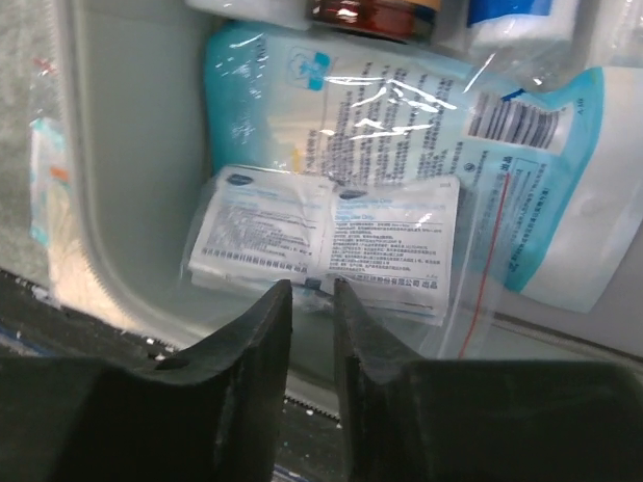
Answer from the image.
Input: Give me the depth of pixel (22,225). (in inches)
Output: 11.5 inches
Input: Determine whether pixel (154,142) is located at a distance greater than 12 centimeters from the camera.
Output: yes
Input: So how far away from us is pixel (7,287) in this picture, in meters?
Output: 0.323 meters
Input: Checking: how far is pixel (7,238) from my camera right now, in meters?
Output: 0.304 meters
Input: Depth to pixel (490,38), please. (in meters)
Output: 0.124 meters
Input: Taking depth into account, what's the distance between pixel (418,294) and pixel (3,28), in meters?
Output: 0.277 meters
